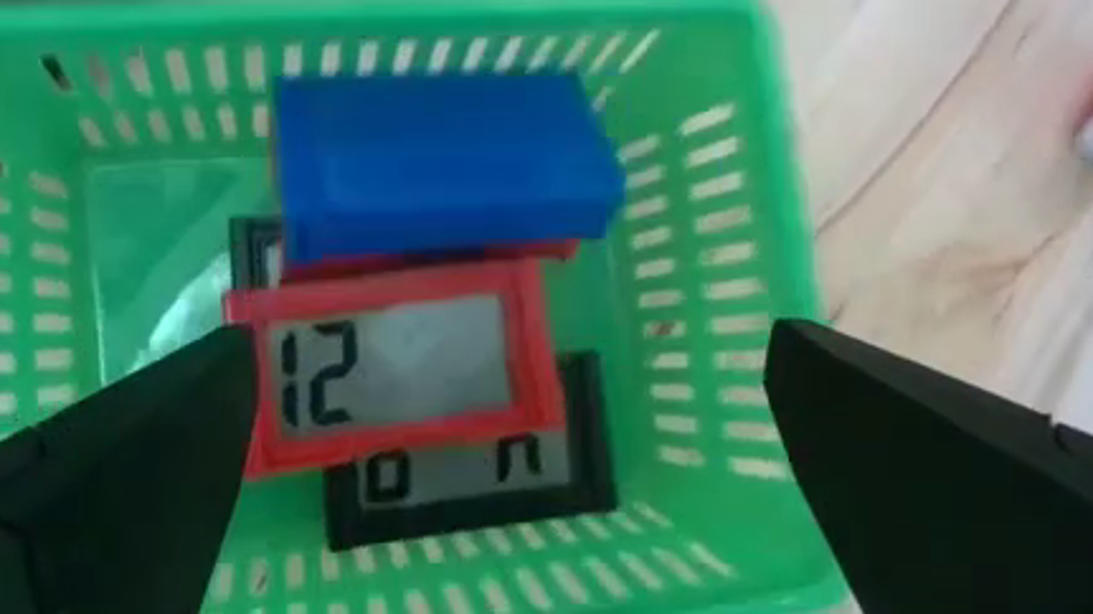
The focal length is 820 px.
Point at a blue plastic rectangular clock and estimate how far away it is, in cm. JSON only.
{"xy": [429, 161], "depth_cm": 14.8}
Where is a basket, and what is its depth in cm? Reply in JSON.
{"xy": [79, 107], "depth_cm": 15.9}
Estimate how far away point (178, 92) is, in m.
0.157
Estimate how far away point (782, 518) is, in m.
0.152
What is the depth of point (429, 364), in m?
0.158
